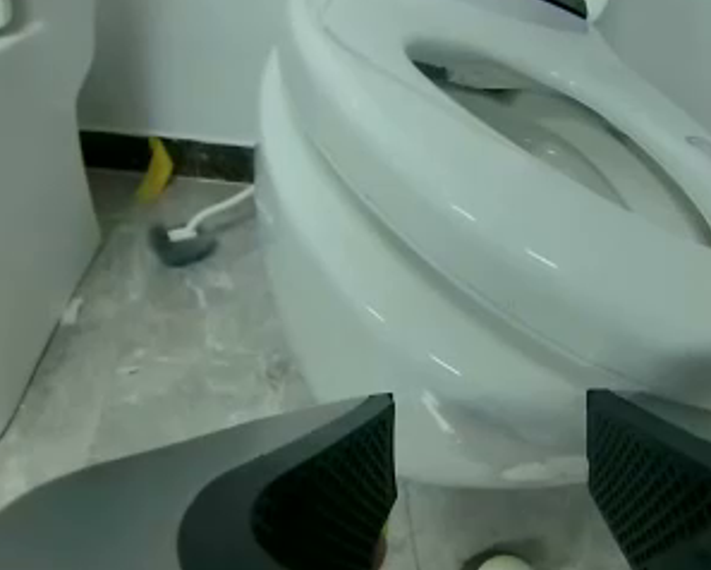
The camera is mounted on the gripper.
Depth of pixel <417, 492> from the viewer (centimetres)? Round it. 44 centimetres
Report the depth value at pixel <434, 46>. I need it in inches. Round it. 11 inches
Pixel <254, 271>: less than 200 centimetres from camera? yes
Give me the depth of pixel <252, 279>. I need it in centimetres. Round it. 64 centimetres
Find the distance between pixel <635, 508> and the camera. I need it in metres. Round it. 0.06 metres
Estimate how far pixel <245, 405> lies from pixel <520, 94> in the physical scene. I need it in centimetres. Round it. 53 centimetres
